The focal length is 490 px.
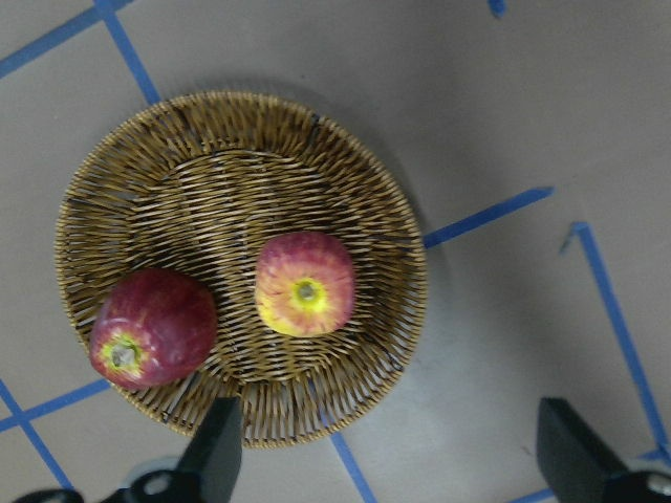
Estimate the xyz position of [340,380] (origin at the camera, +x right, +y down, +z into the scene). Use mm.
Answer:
(-3, 99, 374)

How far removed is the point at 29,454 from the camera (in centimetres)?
42.9

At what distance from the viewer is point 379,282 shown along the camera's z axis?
1.179ft

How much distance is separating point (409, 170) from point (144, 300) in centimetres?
20.1

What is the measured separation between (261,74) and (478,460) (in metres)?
0.348

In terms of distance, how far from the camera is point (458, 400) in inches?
15.54

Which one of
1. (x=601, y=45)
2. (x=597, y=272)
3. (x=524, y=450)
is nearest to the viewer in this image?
(x=601, y=45)

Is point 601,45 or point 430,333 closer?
point 601,45

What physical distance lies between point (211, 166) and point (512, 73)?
0.709 ft

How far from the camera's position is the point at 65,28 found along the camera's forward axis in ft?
1.088

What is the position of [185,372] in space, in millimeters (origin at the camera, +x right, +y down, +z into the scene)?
(-108, 82, 332)

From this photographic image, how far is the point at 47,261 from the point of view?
14.91 inches

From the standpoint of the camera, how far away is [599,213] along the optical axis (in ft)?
1.157

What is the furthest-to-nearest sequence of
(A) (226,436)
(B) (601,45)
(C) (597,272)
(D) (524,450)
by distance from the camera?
(D) (524,450) → (C) (597,272) → (B) (601,45) → (A) (226,436)

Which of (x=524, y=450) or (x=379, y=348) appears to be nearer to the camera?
(x=379, y=348)

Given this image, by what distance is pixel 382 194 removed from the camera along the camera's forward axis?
1.069 ft

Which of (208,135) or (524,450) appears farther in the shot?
(524,450)

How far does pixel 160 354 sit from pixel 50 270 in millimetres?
138

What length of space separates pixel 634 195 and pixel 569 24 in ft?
0.417

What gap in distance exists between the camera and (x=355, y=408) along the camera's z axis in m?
0.360

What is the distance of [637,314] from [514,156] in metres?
0.156

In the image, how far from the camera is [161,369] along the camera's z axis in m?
0.319

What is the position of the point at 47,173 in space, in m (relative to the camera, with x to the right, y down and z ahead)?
(-0.219, -0.057, 0.360)
